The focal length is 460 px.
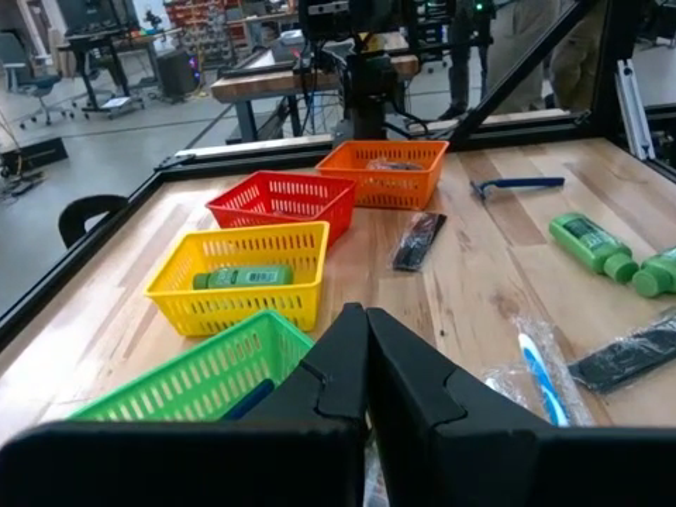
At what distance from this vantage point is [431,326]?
0.45m

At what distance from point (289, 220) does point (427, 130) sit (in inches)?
18.66

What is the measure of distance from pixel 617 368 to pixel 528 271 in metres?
0.16

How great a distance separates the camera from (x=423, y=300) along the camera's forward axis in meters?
0.49

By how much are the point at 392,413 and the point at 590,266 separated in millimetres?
483

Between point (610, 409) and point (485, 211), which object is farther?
point (485, 211)

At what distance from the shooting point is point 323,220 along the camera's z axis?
573mm

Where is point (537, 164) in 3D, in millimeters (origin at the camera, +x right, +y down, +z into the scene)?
(338, -152, 785)

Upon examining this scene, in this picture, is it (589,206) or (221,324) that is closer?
(221,324)

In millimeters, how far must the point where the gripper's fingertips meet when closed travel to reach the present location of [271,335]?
292

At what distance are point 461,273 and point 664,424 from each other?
0.24 meters

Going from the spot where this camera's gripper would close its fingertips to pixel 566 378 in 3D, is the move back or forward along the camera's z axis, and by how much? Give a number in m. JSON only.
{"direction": "forward", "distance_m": 0.251}

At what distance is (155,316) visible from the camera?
519 millimetres

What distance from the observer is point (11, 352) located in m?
0.50

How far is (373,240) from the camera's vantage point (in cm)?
61.9

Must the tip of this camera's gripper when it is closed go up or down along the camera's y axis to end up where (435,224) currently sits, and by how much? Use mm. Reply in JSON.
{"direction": "up", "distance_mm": 59}

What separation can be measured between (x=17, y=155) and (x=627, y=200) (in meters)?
4.71

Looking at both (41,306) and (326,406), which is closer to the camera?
(326,406)

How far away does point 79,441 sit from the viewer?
1.33 inches

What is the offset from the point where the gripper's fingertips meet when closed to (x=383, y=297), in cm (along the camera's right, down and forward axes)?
(4.3, 2.8, 39.2)

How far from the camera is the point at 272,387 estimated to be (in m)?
0.40

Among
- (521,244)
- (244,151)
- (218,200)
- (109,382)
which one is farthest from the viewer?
(244,151)

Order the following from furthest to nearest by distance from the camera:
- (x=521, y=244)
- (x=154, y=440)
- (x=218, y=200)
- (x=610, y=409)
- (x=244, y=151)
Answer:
(x=244, y=151) > (x=218, y=200) > (x=521, y=244) > (x=610, y=409) > (x=154, y=440)

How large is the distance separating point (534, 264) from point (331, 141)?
585 millimetres

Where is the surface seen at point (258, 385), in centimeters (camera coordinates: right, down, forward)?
(-6.9, 11.4, 39.2)

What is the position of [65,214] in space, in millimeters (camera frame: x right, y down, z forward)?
(-447, -63, 731)

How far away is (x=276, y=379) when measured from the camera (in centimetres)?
40.3
